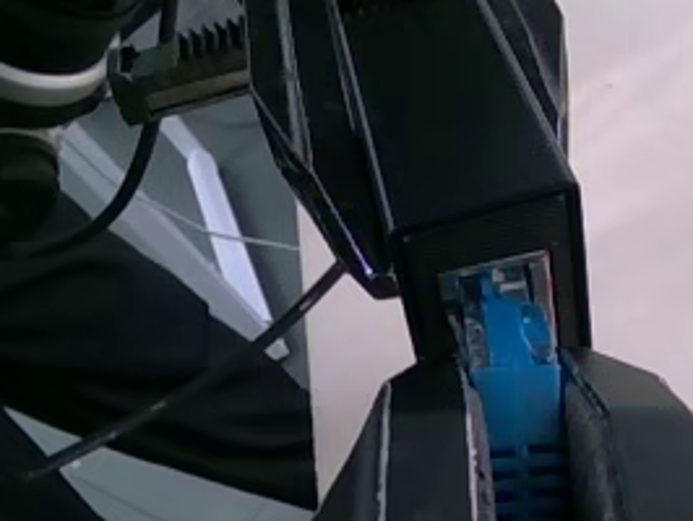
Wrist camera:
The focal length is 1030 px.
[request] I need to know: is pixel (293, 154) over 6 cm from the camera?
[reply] yes
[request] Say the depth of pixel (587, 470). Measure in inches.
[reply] 2.9 in
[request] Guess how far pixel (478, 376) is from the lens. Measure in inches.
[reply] 3.6 in
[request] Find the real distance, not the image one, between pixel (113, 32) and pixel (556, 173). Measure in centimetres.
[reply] 20.2 cm
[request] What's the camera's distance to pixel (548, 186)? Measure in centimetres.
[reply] 9.9 cm
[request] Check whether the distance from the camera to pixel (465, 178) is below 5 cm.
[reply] no
